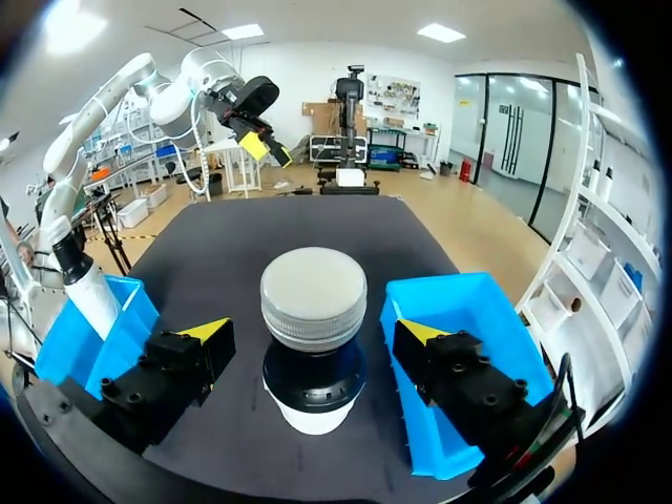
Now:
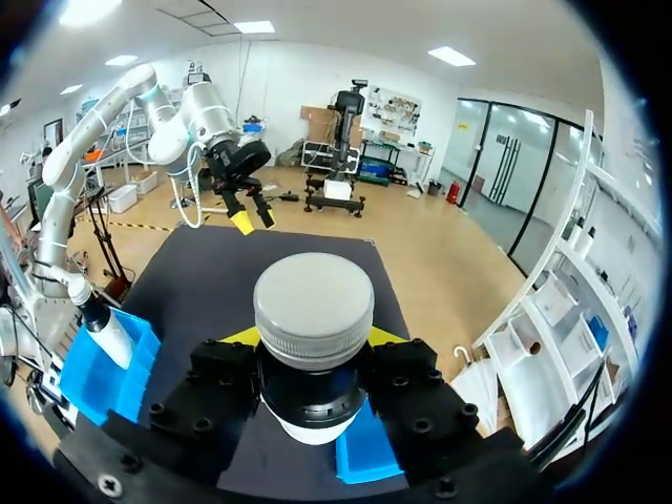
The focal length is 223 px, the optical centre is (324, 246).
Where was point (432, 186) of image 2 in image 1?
[443, 166]
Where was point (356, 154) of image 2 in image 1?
[363, 143]
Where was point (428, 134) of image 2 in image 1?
[432, 116]
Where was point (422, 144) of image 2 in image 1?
[427, 126]
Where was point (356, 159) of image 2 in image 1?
[364, 147]
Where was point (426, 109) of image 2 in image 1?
[426, 90]
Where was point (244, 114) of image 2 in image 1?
hidden
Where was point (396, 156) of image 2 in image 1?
[403, 141]
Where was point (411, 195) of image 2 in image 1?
[424, 177]
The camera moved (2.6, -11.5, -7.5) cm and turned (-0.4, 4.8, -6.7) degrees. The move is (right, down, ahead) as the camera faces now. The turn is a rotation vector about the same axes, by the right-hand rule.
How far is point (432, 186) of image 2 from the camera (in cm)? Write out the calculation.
Match in image 1: (443, 166)
Lens distortion: too large to triangulate
Estimated depth: about 375.6 cm
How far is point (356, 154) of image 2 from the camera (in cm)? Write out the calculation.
Match in image 1: (363, 143)
Lens distortion: too large to triangulate
Estimated depth: about 334.8 cm
